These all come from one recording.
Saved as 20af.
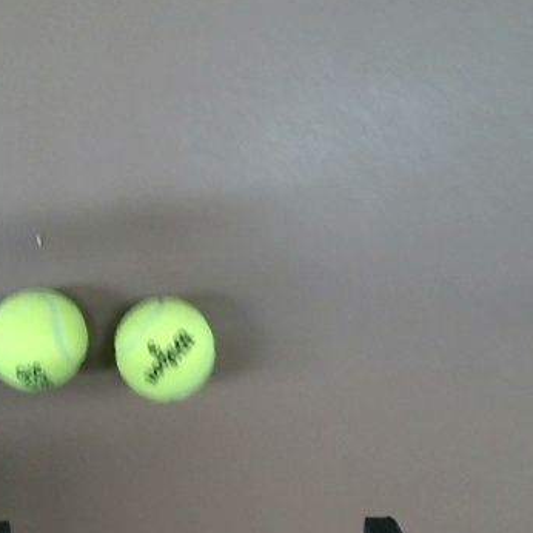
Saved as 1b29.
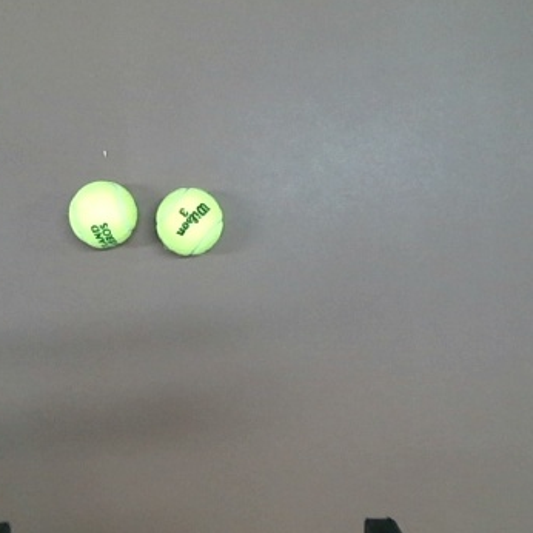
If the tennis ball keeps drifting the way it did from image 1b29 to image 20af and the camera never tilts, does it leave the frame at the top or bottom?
bottom
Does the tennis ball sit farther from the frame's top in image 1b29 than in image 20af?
no
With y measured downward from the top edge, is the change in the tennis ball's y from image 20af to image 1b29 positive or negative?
negative
